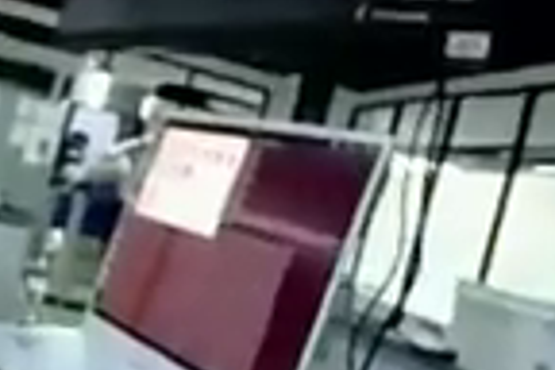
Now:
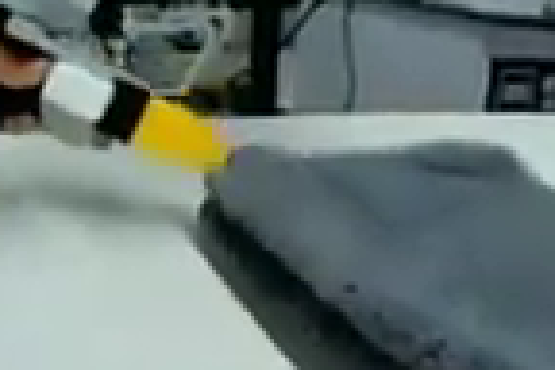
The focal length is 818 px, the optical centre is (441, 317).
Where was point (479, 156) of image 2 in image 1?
out of view
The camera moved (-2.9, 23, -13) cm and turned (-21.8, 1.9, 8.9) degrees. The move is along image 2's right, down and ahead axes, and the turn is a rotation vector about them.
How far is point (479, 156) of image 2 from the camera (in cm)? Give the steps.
Match in image 1: out of view, so can't triangulate
Depth: about 44.2 cm
